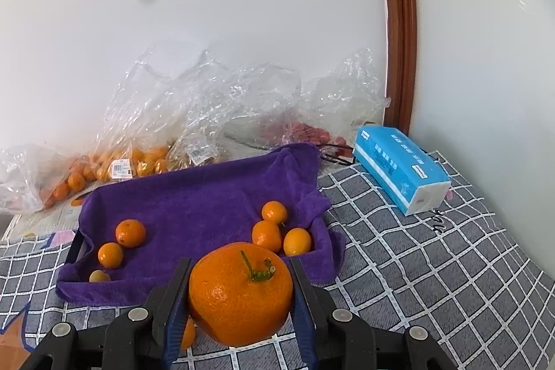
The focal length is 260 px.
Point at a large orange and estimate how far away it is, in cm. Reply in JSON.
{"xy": [238, 311], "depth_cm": 8.6}
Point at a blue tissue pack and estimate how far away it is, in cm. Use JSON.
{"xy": [411, 178], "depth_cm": 28.8}
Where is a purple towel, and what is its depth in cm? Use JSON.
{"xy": [193, 210], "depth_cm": 38.2}
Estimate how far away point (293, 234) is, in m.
0.284
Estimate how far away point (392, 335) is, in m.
0.068
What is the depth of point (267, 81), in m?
0.322
